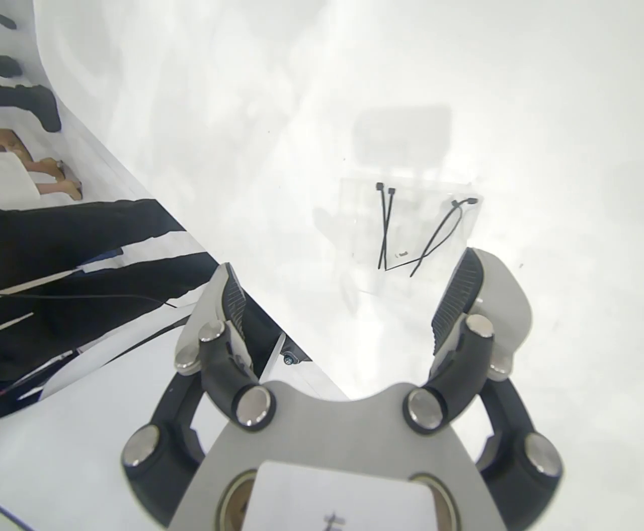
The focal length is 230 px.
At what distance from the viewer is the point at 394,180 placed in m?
0.185

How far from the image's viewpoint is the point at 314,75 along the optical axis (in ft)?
0.581

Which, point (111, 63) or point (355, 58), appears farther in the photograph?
point (111, 63)

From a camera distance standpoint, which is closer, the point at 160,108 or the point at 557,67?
the point at 557,67

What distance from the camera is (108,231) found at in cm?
64.4

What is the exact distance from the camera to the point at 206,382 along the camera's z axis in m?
0.068

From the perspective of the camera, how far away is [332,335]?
0.933 ft

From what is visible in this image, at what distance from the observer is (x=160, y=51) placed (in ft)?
0.715

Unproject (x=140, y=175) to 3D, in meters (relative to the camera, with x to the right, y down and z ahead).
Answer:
(-0.263, -0.095, 0.294)

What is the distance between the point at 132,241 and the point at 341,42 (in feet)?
2.931

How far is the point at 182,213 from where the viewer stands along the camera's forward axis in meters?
0.295

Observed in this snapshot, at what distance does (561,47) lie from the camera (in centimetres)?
12.5

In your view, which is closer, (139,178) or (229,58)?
(229,58)

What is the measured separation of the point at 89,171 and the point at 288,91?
2.159 meters

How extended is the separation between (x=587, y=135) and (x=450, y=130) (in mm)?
76

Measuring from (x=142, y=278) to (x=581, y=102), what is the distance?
1.019 meters

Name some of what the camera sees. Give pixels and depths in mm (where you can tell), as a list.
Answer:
- white table (250, 100): 205 mm
- clear flat tray (363, 202)

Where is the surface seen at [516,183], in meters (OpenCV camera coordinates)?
(0.122, -0.045, 0.156)
